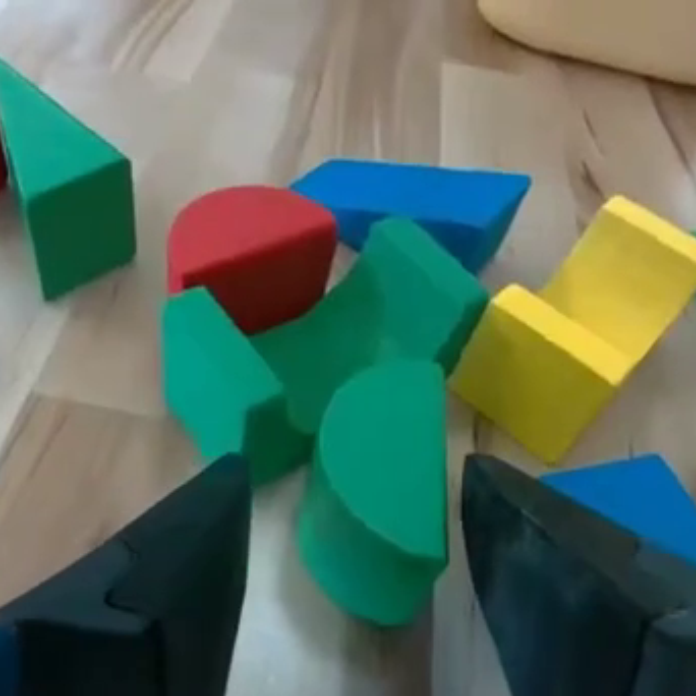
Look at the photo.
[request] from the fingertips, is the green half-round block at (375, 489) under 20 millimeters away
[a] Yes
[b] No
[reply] a
